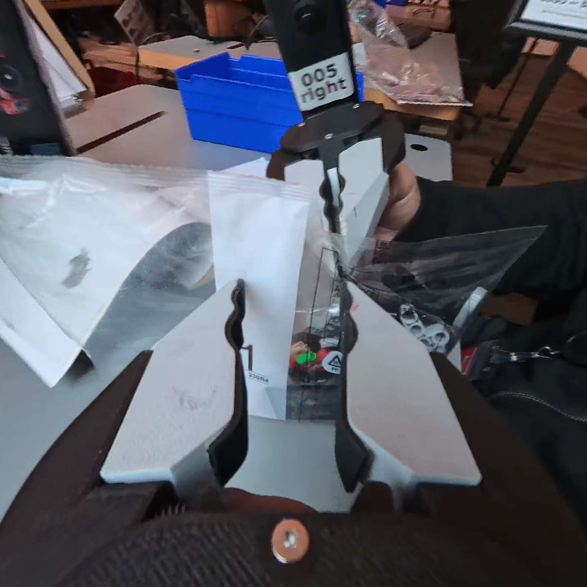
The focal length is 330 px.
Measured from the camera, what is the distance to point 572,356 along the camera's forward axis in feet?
0.841

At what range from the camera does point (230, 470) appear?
0.073 m

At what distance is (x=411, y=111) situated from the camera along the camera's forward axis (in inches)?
27.62

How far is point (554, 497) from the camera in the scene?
0.057 metres

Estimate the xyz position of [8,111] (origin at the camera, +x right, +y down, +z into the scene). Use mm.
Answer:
(-275, -174, 327)

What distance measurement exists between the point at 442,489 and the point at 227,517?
3.9cm

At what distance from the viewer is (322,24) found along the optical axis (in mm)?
203

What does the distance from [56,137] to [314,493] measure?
1.423ft

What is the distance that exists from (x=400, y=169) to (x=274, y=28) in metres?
0.120

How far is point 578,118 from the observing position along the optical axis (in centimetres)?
363.0

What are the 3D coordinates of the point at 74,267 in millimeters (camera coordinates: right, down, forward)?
(-111, -13, 167)

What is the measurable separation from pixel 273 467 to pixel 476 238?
18.0cm

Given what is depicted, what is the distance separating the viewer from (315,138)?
22.5cm

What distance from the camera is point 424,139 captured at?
0.714 meters

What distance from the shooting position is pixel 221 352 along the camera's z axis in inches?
3.60

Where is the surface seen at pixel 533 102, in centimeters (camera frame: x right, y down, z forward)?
(56.9, -44.7, 80.0)

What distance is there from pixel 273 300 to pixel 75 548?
10.7cm
